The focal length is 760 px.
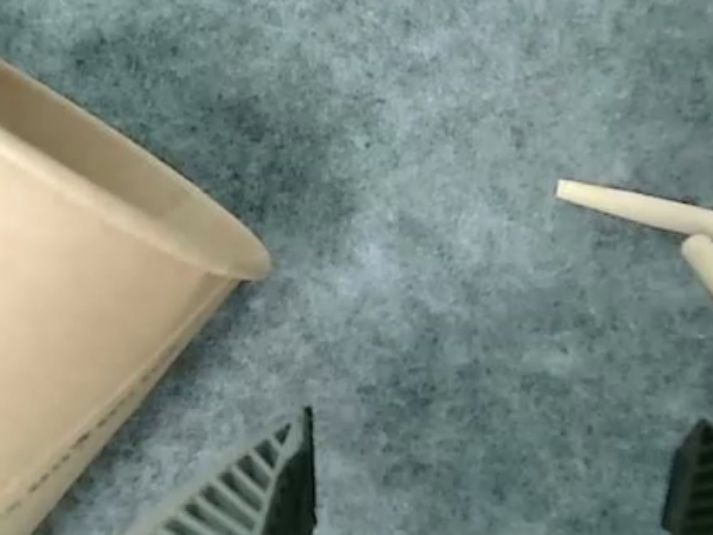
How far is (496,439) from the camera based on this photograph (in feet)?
0.482

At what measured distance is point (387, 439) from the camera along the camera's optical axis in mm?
150

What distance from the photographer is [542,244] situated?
0.505 feet

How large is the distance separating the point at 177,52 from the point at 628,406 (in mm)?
122

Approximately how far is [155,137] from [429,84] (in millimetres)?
60

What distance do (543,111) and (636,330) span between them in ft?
0.161

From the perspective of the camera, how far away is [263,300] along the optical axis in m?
0.159

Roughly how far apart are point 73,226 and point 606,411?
0.104 metres

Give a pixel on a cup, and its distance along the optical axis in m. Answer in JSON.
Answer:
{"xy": [15, 349], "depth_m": 0.094}

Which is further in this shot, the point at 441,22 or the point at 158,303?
the point at 441,22

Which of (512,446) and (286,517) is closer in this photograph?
(286,517)

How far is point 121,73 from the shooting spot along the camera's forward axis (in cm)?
17.5

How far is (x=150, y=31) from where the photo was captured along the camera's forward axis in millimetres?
176

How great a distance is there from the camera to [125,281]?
9.6 cm

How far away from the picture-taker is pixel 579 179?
15.6 centimetres

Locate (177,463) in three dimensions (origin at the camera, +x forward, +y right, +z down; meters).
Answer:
(0.153, -0.036, 0.039)

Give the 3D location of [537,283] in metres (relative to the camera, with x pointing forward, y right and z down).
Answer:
(0.152, 0.036, 0.003)
